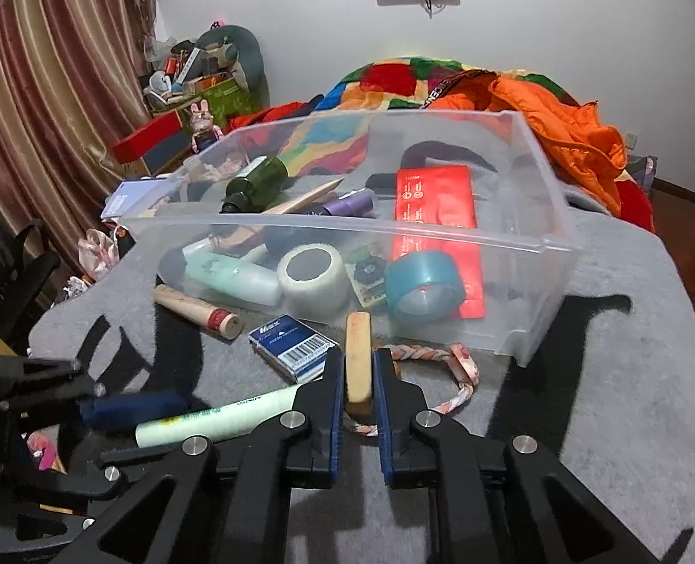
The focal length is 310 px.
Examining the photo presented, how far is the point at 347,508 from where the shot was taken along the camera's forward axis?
103 millimetres

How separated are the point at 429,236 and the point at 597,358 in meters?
0.118

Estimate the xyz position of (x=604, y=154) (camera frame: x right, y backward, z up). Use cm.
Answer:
(35.3, -29.8, 17.7)

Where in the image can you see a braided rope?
(441, 356)

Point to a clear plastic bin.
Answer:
(538, 244)

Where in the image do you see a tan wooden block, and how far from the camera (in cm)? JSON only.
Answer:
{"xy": [358, 356], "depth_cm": 11.7}

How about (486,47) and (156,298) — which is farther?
(486,47)

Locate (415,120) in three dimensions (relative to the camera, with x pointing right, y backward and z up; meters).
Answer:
(0.052, -0.216, 0.125)

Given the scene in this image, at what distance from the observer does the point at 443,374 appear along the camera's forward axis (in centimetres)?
14.1

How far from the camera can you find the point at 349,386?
107mm

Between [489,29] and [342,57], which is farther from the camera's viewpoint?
[342,57]

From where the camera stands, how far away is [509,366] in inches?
5.39

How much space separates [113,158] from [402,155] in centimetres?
189.1

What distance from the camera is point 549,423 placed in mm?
111

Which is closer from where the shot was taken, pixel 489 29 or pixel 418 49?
pixel 489 29

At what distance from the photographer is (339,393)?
0.298 feet

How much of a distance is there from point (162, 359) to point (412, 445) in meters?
0.170

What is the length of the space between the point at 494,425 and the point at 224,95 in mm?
1880

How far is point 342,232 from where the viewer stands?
0.116 metres

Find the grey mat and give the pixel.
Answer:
(614,402)

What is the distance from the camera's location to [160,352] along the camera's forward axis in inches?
7.00

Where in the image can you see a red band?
[218,319]
